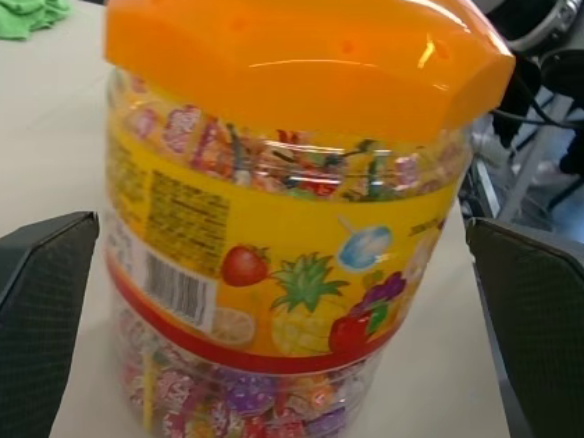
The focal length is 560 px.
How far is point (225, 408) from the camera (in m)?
0.215
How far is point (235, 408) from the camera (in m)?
0.214
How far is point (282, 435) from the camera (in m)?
0.227
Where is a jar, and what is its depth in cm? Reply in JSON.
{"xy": [284, 223], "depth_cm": 15.9}
